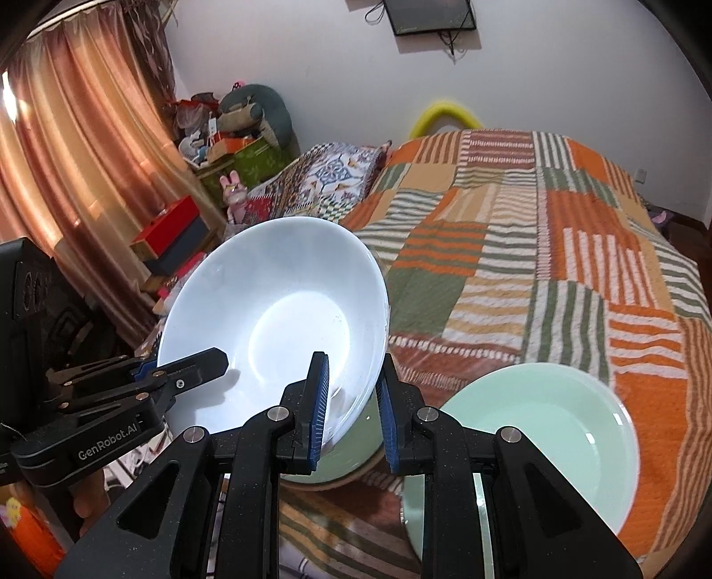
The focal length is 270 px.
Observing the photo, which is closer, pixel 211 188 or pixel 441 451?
pixel 441 451

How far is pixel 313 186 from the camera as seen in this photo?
2.305 ft

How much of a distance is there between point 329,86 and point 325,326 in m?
1.54

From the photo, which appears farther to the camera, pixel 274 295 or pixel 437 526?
pixel 274 295

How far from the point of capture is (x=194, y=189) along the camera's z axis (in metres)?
1.35

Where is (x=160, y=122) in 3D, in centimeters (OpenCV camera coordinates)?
(-118.6, -110.0, 117.1)

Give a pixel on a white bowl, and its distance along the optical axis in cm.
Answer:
[285, 303], 17.7 cm

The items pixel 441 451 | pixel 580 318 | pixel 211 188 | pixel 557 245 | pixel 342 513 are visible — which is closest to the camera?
pixel 441 451

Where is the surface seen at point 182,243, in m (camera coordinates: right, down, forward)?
(-0.605, -0.193, 0.859)

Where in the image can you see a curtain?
[80,147]

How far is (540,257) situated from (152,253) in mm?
1025

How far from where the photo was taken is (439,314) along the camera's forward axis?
11.08 inches

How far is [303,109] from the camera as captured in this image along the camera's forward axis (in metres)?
1.32

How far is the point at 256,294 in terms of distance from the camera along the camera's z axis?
0.585 ft

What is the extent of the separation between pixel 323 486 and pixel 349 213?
566 mm

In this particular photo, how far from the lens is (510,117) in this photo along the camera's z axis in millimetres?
980

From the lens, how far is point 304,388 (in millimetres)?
93

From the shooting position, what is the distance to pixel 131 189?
1081mm

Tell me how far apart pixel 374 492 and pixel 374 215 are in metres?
0.51

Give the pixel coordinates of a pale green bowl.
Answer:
[351, 445]
